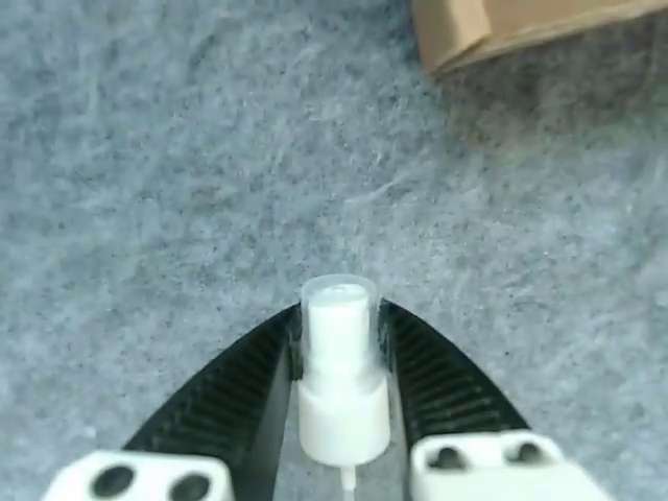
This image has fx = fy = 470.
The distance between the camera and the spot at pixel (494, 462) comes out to 7.4 cm.
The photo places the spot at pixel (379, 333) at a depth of 12.3 cm.
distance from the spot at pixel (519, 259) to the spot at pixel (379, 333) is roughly 4.4 cm
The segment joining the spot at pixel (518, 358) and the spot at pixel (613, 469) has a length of 5.1 cm.
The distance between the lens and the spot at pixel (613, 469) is 14.7 cm.
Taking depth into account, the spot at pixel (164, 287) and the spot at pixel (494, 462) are 10.1 cm apart.
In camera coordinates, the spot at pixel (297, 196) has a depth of 12.9 cm.
